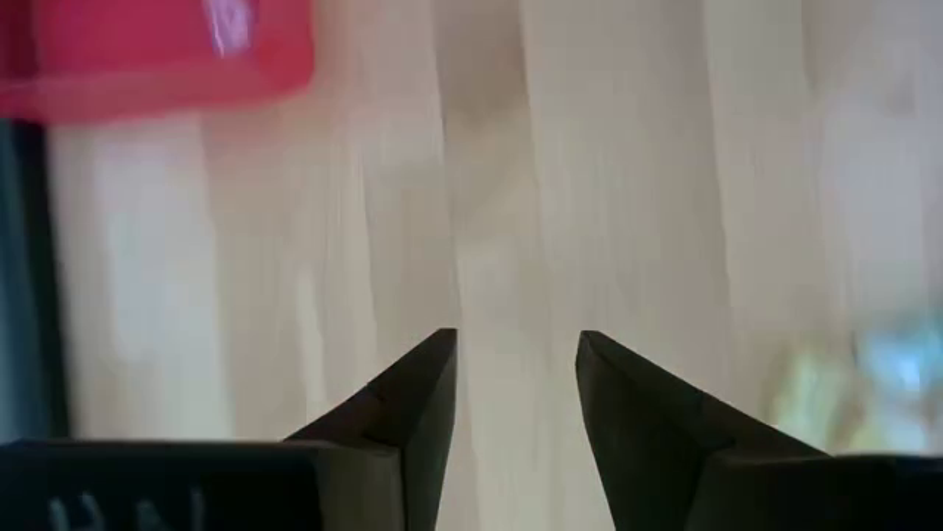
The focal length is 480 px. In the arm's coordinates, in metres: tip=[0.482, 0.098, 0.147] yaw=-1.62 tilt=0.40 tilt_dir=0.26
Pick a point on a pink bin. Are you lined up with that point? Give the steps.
Pink bin: pixel (106, 59)
Spot straight below the gripper: (532, 314)
Offset right in the picture: about -0.252 m
Offset up in the picture: about 0.153 m
Picture right, in the arm's axes = (cos(yaw), sin(yaw)) = (cos(-1.62), sin(-1.62)) = (-0.049, -0.999)
Picture up, in the arm's axes = (-sin(yaw), cos(yaw)) = (0.999, -0.049)
Move = offset right * picture right + offset up * picture up = -0.252 * (-0.049, -0.999) + 0.153 * (0.999, -0.049) = (0.165, 0.244) m
Goal = tip + move = (0.482, 0.098) + (0.165, 0.244) = (0.647, 0.342) m
Distance to move = sqrt(0.165^2 + 0.244^2) = 0.295 m
Lined up (within 0.02 m)? 0.295 >= 0.02, so no
